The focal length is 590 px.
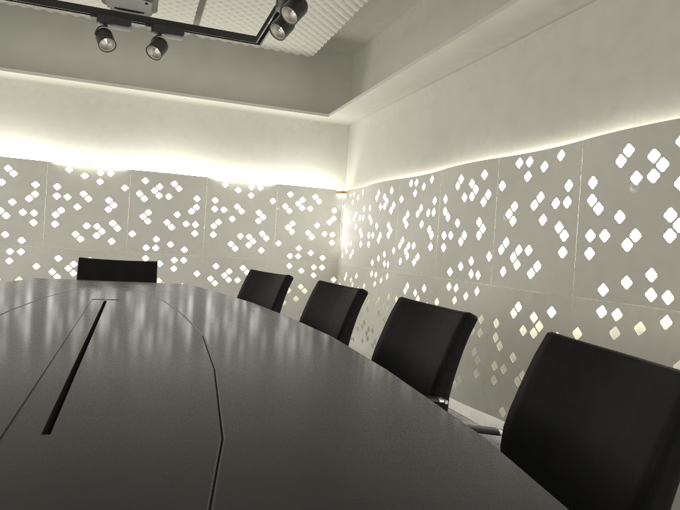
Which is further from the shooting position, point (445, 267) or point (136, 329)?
point (445, 267)

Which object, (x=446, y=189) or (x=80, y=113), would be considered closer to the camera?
(x=446, y=189)

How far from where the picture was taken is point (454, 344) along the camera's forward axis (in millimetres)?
1472

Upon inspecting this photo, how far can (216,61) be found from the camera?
4.99m

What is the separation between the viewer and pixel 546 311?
8.45ft

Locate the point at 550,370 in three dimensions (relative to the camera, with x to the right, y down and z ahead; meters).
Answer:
(0.40, 0.22, 1.13)

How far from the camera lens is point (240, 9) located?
4057 mm

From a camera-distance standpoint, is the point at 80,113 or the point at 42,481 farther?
the point at 80,113

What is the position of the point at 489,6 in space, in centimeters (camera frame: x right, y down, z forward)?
(84, -139, 330)

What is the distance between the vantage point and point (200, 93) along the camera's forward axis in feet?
16.3

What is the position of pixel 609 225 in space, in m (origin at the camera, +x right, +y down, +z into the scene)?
(1.04, -0.11, 2.28)

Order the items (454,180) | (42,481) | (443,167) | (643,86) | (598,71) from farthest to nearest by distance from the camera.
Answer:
(443,167) > (454,180) > (598,71) > (643,86) > (42,481)

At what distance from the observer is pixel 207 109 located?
498 centimetres

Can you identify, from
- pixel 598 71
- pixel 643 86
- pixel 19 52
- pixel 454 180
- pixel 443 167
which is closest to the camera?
pixel 643 86

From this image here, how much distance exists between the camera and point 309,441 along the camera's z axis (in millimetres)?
728

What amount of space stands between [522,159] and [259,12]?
2276 millimetres

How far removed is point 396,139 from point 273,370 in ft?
11.5

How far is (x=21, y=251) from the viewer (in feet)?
14.9

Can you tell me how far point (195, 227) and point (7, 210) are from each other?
1390 millimetres

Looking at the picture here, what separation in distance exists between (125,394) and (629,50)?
229cm

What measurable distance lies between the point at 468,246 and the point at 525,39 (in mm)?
1101

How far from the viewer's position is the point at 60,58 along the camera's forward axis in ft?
15.1

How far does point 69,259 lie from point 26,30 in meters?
1.79
